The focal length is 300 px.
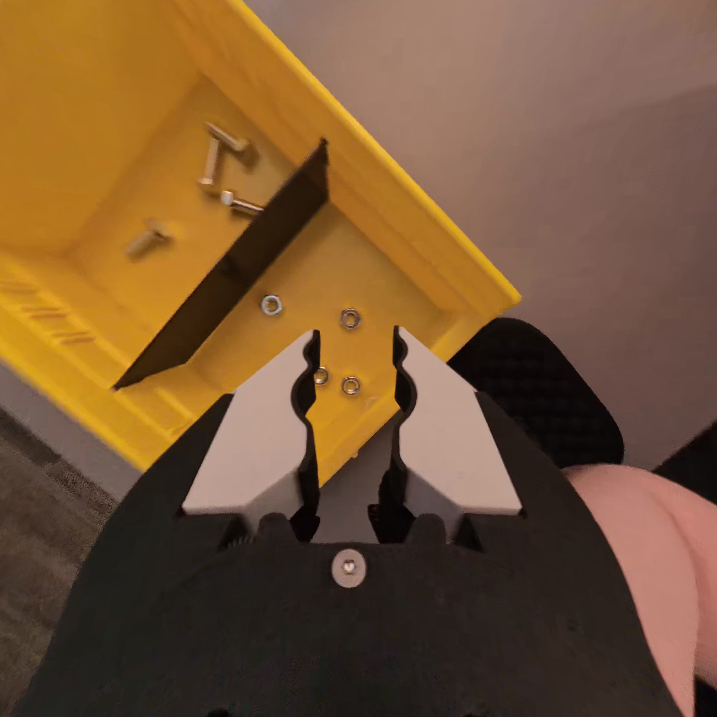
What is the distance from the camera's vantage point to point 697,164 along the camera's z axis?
0.781ft

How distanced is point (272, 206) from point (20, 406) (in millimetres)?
301

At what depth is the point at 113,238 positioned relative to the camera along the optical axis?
24.7cm

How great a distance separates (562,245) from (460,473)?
0.853 ft

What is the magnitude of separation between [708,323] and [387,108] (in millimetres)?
323

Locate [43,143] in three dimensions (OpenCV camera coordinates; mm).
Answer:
(-196, -134, 187)

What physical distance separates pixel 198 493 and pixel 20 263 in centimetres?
26.3

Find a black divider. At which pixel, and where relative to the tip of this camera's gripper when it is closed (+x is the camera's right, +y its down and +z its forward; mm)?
(240, 267), offset (-80, -47, 51)

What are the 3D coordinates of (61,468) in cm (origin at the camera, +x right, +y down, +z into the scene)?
(-106.2, 39.4, 107.4)

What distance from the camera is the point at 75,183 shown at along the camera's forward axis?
0.22 metres

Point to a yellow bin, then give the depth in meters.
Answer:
(388, 186), 0.159 meters

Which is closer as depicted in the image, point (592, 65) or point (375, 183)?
point (375, 183)

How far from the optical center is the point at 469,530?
0.06 metres

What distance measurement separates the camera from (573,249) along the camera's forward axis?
24.9 cm

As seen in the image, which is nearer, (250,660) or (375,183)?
(250,660)

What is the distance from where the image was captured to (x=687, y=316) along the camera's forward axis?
0.26 metres

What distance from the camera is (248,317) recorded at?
25.7 centimetres

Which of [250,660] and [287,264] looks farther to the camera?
[287,264]

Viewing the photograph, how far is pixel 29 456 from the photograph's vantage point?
1.07 m
